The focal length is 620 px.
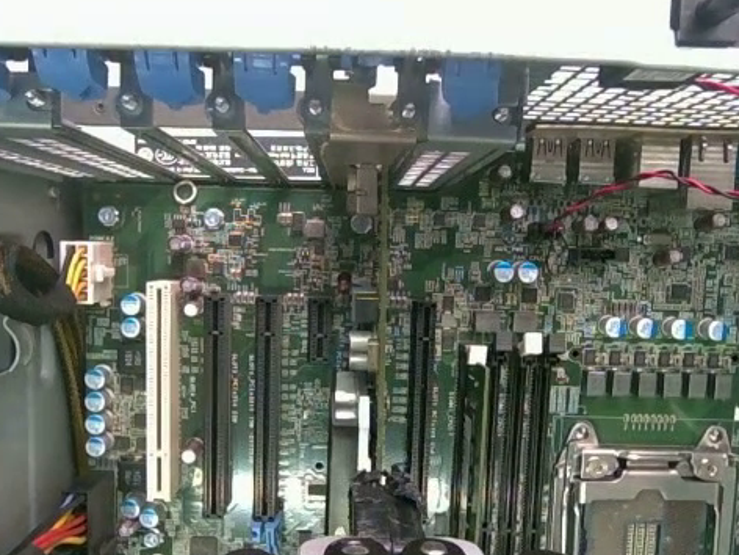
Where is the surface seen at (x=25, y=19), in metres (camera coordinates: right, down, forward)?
(-0.059, -0.044, 0.106)

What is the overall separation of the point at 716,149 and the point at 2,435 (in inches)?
11.83

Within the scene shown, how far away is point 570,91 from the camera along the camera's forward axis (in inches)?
7.76

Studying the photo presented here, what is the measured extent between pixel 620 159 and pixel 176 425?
227 mm

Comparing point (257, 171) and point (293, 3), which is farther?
point (257, 171)

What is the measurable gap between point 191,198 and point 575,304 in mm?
181

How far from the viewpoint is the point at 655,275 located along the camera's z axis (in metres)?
0.285

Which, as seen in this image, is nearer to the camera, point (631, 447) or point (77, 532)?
point (77, 532)

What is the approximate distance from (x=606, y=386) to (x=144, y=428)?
0.215 metres

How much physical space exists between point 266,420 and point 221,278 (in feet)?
0.226

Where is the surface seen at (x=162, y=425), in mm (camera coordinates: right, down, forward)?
(-92, 66, 268)

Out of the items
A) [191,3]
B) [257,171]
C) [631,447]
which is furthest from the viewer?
[631,447]

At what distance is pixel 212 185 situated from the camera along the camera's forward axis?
0.911 feet

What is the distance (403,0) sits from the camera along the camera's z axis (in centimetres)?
10.9

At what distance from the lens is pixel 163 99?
0.148 meters

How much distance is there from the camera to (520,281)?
0.926 feet

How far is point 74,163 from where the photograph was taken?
220mm

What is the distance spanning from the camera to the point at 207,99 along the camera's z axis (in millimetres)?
154

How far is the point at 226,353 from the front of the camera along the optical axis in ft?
0.916

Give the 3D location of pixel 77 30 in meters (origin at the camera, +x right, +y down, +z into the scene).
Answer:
(-0.051, -0.043, 0.107)

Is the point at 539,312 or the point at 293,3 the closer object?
the point at 293,3

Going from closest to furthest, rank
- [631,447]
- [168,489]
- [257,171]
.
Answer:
1. [257,171]
2. [168,489]
3. [631,447]

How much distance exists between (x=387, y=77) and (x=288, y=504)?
0.674 ft
